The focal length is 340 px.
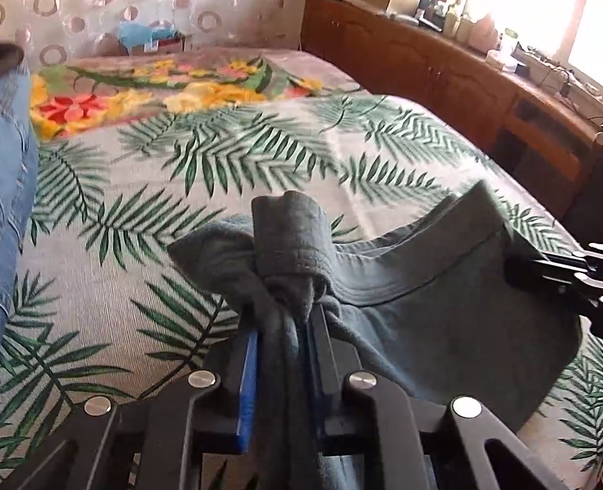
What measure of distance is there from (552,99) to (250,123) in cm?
135.3

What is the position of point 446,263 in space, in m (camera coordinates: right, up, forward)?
(0.081, -0.011, 0.180)

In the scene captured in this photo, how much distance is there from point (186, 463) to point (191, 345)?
11.9 cm

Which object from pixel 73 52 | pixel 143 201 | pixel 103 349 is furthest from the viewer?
pixel 73 52

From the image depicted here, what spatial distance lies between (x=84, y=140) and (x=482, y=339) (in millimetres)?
351

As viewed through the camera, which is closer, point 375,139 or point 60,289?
point 60,289

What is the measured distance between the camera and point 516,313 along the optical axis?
0.159 metres

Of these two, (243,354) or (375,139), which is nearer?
(243,354)

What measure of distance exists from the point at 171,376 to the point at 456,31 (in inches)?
72.45

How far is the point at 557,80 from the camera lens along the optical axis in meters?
1.062

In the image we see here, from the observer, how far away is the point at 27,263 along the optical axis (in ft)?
0.558

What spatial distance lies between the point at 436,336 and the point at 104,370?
0.551ft

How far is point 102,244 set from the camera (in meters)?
0.195

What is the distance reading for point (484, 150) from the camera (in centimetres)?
122.1

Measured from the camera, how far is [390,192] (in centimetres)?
28.5

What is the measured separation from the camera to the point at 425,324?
163 mm

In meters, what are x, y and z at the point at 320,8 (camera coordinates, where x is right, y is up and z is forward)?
(0.134, 1.406, 1.685)

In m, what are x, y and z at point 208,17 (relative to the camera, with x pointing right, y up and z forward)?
(-0.505, 1.268, 1.557)

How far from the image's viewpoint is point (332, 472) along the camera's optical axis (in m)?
0.090

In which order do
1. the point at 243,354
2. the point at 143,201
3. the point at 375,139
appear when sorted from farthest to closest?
1. the point at 375,139
2. the point at 143,201
3. the point at 243,354

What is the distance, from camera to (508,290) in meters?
0.166

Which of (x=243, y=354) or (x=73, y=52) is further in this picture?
(x=73, y=52)

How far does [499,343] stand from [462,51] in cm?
143.9
